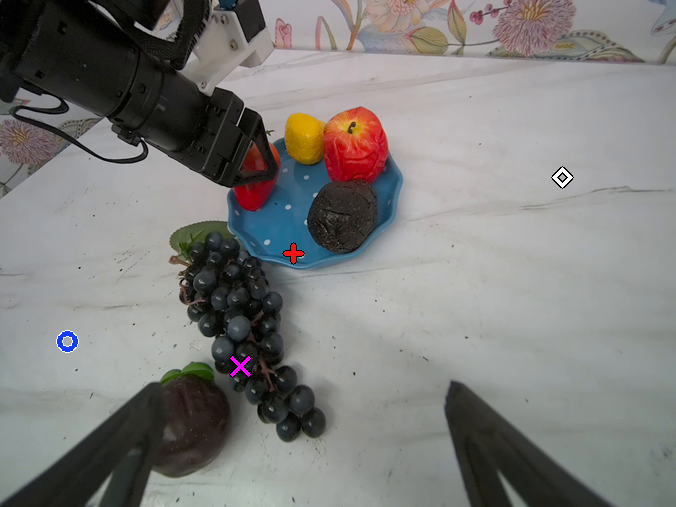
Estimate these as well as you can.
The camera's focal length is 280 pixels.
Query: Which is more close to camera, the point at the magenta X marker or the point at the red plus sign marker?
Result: point at the magenta X marker
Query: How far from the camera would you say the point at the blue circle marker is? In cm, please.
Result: 27.4
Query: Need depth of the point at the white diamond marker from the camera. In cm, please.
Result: 31.5
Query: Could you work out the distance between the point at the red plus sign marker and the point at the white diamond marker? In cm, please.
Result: 28.3
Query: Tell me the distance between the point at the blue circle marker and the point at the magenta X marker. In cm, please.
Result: 22.5
